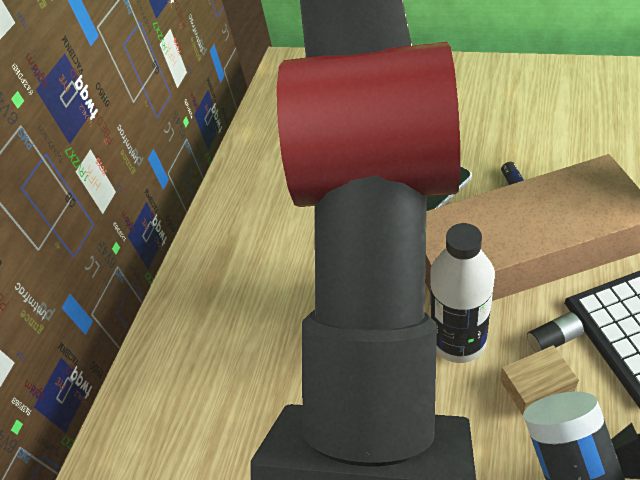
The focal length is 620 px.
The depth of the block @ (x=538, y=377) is 23.6 inches.
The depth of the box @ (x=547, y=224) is 26.4 inches.
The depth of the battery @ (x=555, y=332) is 24.8 inches.
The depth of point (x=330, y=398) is 8.6 inches.
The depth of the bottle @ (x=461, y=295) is 21.8 inches.
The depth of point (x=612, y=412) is 23.5 inches.
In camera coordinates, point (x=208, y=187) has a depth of 34.2 inches.
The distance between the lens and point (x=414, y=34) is 40.0 inches.
